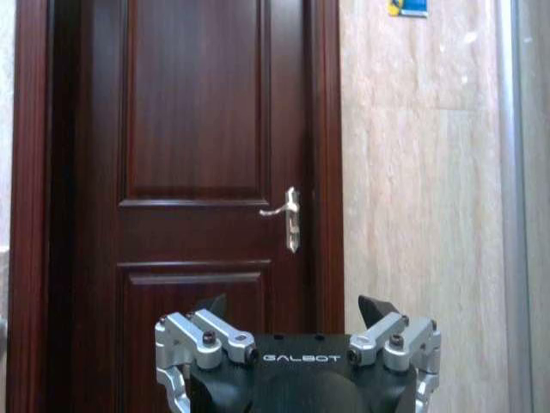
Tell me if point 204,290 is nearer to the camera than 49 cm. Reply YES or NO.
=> NO.
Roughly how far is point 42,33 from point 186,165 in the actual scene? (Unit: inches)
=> ~15.6 in.
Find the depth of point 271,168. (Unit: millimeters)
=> ~836 mm.
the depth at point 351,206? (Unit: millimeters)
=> ~762 mm.
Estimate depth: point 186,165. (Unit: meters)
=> ~0.808 m.
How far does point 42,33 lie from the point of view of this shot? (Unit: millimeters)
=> ~670 mm.
